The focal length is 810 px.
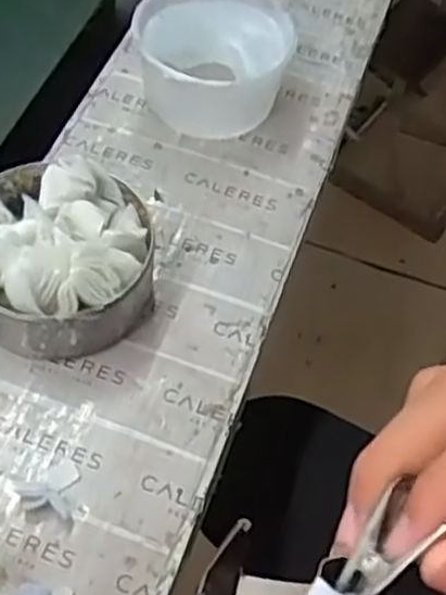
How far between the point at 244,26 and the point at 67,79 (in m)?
0.175

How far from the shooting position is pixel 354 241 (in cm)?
167.5

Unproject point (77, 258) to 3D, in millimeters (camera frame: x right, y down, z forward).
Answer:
(-82, -22, 455)

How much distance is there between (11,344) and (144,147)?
7.69 inches

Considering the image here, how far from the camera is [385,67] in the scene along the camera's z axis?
1.531 metres

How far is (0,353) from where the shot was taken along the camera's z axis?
1.638 feet

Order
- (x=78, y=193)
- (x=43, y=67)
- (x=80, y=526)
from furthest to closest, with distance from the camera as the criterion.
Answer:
(x=43, y=67) > (x=78, y=193) > (x=80, y=526)

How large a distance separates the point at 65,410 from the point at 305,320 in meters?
1.143

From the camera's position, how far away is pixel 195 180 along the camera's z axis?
59.5cm

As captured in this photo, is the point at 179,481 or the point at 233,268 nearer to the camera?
the point at 179,481

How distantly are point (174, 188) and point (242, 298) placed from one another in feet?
0.346

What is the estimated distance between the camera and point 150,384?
496 millimetres

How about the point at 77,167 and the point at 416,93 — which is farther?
the point at 416,93

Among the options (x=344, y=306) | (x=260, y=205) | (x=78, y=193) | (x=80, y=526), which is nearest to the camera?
(x=80, y=526)

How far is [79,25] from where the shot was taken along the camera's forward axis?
0.711 metres

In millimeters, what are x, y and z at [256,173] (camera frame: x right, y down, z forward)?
(25, -92, 603)

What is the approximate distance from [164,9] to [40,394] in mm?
314

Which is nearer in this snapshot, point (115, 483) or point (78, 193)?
point (115, 483)

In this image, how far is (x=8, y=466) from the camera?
461 millimetres

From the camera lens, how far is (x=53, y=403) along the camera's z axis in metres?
0.486

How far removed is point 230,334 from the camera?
1.717 ft

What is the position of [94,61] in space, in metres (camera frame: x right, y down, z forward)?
(-0.115, -0.212, 0.730)

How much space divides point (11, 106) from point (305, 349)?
1023 mm
